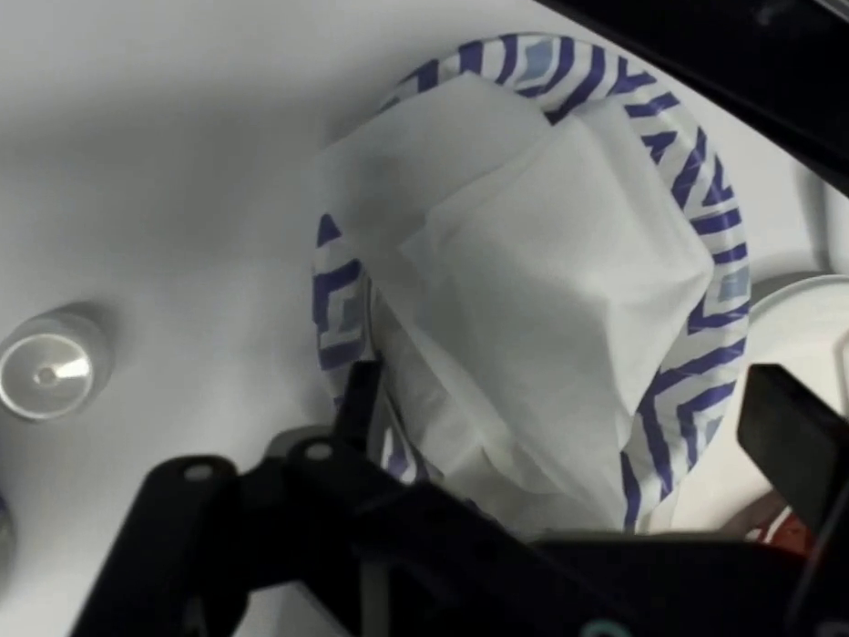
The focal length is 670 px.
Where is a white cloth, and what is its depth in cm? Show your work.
Location: (535, 257)
Endpoints: (464, 76), (621, 520)
Size in the image = √((621 − 464)² + (520 − 76)²) = 471 px
Physical size ≈ 12.2 cm
Depth = focal length × physical size ÷ size in the image = 670 × 12.2 ÷ 471 = 17.4 cm
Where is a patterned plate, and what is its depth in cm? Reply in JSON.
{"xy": [559, 70], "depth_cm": 18.8}
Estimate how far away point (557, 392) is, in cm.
17.6
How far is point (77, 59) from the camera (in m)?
0.16
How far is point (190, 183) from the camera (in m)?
0.18
